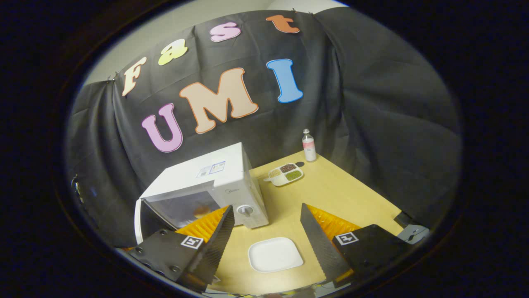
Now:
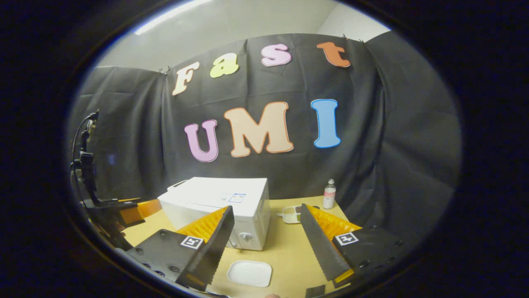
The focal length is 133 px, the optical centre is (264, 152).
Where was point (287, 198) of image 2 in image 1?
[268, 162]
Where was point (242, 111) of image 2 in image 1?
[198, 85]
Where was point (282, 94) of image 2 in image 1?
[236, 61]
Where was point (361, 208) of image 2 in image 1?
[343, 157]
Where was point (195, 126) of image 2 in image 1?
[152, 117]
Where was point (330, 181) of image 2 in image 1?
[305, 131]
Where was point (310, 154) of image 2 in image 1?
[277, 110]
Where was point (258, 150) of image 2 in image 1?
[223, 119]
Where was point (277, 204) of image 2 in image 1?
[261, 171]
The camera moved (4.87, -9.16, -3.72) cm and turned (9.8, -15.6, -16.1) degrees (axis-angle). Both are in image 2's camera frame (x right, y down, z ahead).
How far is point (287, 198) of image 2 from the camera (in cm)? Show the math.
In image 1: (268, 162)
Lens distortion: too large to triangulate
Depth by eye ≈ 78.9 cm
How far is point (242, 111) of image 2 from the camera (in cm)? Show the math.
In image 1: (198, 85)
Lens distortion: too large to triangulate
Depth by eye ≈ 71.8 cm
